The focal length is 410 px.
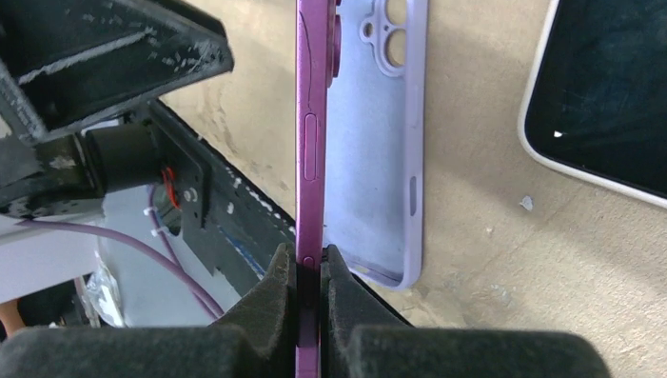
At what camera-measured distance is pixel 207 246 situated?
1.286 ft

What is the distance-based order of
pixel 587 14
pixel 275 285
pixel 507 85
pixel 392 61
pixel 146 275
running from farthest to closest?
pixel 146 275 → pixel 392 61 → pixel 507 85 → pixel 587 14 → pixel 275 285

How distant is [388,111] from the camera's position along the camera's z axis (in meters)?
0.203

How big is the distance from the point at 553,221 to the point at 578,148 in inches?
1.33

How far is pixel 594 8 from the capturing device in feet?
0.409

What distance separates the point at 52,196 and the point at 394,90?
28.6 cm

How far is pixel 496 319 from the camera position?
0.615 ft

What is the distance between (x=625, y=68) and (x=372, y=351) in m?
0.130

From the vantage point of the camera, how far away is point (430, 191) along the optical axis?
19.7 centimetres

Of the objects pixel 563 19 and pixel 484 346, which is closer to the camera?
pixel 484 346

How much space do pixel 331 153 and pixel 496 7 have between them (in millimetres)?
113

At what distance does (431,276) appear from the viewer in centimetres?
20.9

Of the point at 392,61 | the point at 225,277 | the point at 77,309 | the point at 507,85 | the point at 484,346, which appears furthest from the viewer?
the point at 77,309

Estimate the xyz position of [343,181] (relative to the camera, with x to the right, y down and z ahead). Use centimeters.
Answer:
(0.6, -0.4, 23.8)

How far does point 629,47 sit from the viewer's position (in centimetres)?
12.1

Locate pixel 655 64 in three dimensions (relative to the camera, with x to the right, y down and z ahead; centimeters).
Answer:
(8.8, -3.4, 11.8)

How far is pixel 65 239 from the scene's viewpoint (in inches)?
32.42

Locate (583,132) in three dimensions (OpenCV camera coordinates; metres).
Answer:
(0.079, -0.018, 0.135)

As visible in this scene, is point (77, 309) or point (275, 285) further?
point (77, 309)

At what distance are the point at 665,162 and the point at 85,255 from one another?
1.035 m

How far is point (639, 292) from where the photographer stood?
14.3 centimetres

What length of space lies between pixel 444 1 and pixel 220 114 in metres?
0.207

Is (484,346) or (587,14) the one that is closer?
(484,346)
